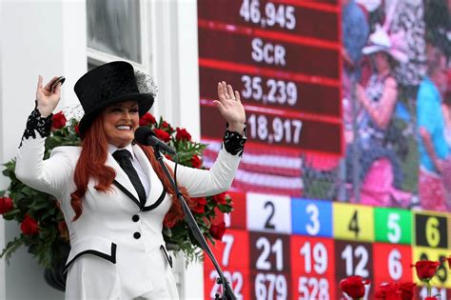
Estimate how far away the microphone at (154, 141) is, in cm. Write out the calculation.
Opposite edges: (135, 131), (175, 152)
Actual span parallel to the image plane ≈ 14.4 cm
Span in the image = √((175 − 135)² + (152 − 131)²) = 45 px
Focal length ≈ 3200 px
Distance = focal length × actual span ÷ span in the image = 3200 × 14.4 ÷ 45 = 1024.0 cm
